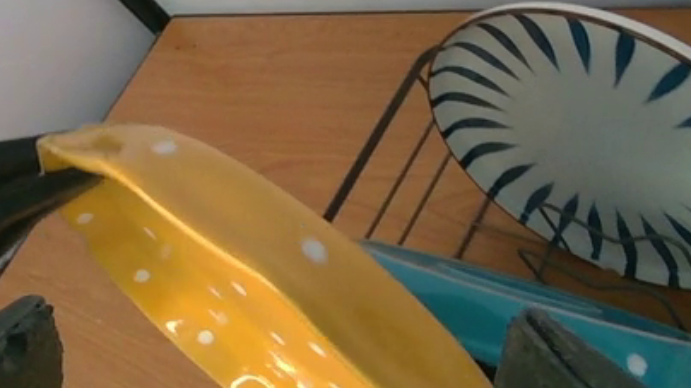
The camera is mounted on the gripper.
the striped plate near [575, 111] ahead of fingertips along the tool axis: 24.6 cm
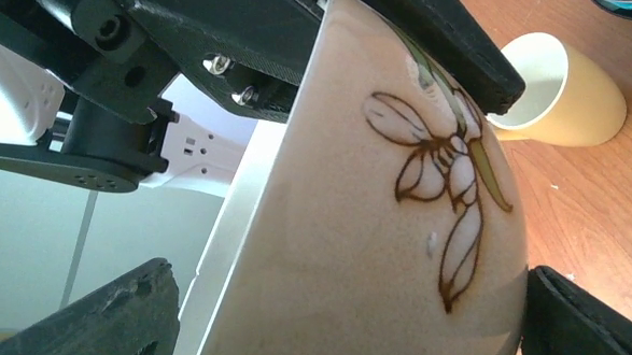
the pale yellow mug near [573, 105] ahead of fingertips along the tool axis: 21.8 cm
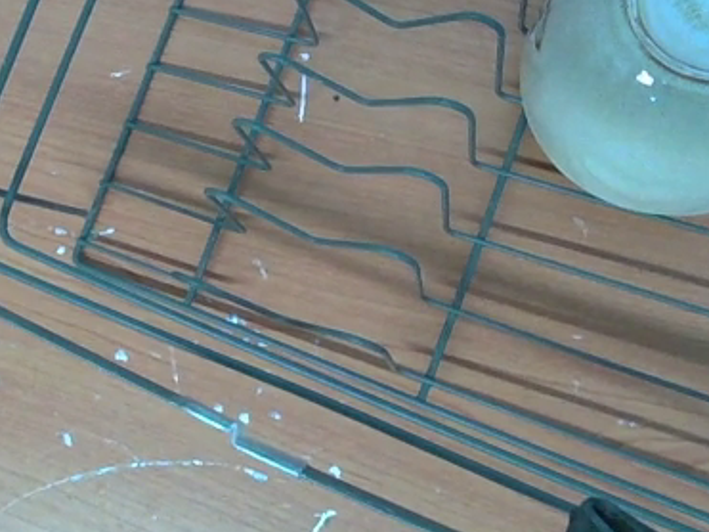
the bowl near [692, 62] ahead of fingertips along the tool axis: 16.2 cm
